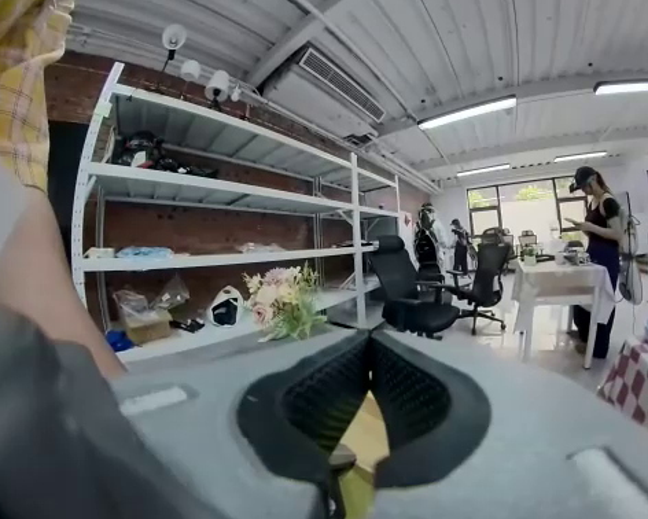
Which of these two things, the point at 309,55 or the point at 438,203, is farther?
the point at 438,203

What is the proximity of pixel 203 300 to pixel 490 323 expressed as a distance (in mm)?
3080

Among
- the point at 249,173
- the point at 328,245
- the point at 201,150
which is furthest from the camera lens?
the point at 328,245

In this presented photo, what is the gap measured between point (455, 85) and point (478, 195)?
3.61 m

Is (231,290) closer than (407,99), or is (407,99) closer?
(231,290)

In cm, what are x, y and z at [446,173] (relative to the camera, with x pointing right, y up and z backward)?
(314.2, 219.4, -445.6)

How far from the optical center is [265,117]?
2.07m

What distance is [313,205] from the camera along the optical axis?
1.82 metres

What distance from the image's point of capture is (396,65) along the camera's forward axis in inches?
62.89

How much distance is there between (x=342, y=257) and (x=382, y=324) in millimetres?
1079

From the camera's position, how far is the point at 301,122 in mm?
2279

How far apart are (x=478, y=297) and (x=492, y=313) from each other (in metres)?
0.67

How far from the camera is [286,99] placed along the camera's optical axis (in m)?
1.90

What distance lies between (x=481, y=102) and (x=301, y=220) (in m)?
2.63

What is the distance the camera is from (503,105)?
1425 mm

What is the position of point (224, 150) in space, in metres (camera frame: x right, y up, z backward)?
(-0.898, 0.908, -1.622)

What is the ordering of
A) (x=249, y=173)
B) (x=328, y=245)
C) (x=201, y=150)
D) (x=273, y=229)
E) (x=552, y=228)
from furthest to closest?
(x=552, y=228)
(x=328, y=245)
(x=273, y=229)
(x=249, y=173)
(x=201, y=150)

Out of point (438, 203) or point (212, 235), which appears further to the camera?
point (438, 203)

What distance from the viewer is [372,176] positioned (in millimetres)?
2340

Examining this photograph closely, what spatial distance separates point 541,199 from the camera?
11.100 feet

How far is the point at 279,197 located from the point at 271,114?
143.4cm

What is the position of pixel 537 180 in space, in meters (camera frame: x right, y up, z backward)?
(5.383, 1.878, -3.333)

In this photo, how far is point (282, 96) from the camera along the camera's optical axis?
6.082ft
